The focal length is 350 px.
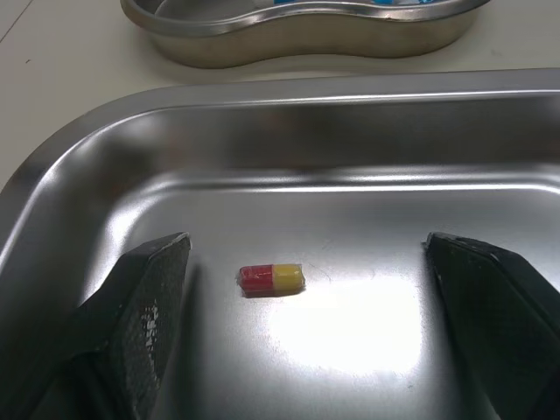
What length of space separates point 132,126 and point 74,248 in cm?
4.5

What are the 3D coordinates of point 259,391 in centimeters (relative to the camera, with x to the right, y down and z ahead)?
(-0.6, 4.8, 9.1)

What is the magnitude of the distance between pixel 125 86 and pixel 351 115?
0.381 ft

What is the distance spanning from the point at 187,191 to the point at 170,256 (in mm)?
45

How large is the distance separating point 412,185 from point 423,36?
6.8 centimetres

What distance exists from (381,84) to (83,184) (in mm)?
104

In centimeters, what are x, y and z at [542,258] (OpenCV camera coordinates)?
(7.8, 1.4, 10.2)

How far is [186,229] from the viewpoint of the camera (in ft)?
0.39

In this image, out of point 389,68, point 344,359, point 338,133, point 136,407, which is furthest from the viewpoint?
point 389,68

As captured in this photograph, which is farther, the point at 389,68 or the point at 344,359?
the point at 389,68

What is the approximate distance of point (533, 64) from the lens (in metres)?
0.14

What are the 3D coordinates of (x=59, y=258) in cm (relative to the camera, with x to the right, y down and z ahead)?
(-6.7, 1.5, 10.3)

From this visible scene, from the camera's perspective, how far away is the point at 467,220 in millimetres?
111

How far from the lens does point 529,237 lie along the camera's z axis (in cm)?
10.7

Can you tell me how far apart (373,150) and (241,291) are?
0.06 metres

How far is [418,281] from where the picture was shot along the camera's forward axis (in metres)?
0.10

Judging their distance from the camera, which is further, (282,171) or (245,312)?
(282,171)

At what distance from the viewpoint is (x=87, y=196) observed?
4.56 inches

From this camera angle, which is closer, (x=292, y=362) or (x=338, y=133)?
(x=292, y=362)

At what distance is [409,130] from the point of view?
113mm

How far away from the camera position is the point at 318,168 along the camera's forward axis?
12.2cm

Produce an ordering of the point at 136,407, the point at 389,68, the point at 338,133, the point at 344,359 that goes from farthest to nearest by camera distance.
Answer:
the point at 389,68 → the point at 338,133 → the point at 344,359 → the point at 136,407

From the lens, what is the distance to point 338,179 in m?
0.12
